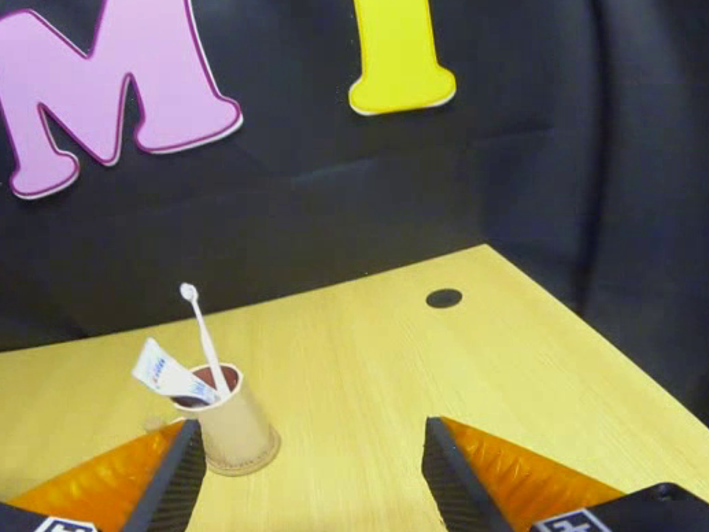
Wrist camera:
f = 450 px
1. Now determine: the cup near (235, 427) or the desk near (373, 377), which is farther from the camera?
That's the desk.
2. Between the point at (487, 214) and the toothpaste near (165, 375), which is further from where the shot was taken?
the point at (487, 214)
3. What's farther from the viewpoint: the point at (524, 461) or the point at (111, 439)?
The farther one is the point at (111, 439).
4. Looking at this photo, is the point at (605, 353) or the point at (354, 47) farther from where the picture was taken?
The point at (354, 47) sits farther back.
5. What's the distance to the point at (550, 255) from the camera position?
Depth: 76.1 cm.
